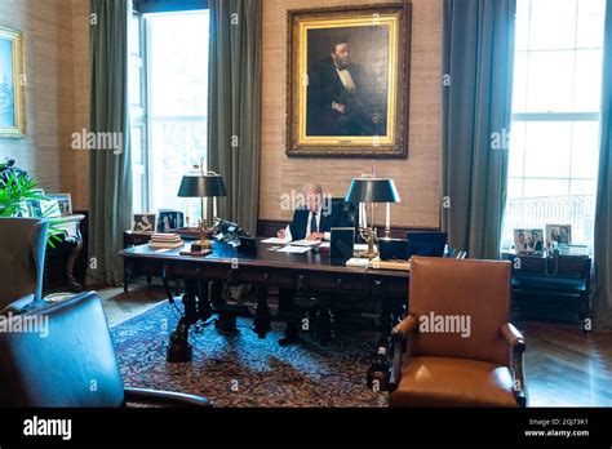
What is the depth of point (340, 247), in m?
3.734
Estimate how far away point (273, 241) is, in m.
4.387
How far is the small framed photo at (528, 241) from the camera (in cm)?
491.0
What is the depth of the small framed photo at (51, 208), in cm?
562.1
